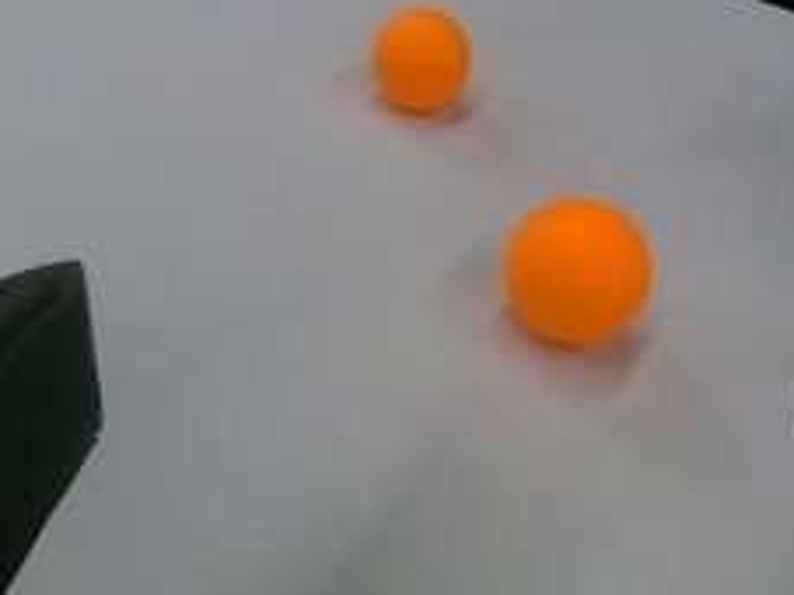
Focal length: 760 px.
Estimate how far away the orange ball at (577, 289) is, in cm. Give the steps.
Physical size: about 3.8 cm
Endpoints: (577, 201), (577, 344)
Size in pixels = 344 - 201 = 143 px
Depth = focal length * physical size / size in pixels = 760 * 3.8 / 143 = 20.2 cm
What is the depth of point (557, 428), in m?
0.194
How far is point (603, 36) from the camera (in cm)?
39.0
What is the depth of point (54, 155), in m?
0.262
